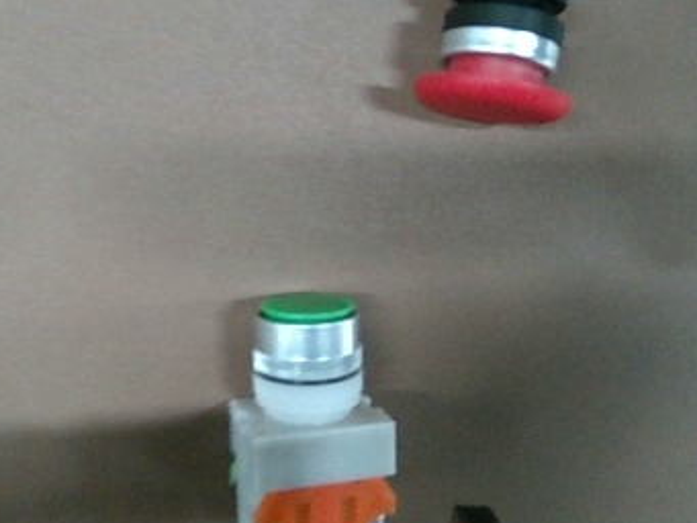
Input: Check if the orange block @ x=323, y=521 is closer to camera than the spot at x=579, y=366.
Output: Yes.
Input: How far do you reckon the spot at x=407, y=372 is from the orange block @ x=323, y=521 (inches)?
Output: 2.0in.
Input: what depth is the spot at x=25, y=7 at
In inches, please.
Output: 7.1in.
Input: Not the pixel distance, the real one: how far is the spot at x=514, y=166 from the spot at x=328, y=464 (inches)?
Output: 3.9in.
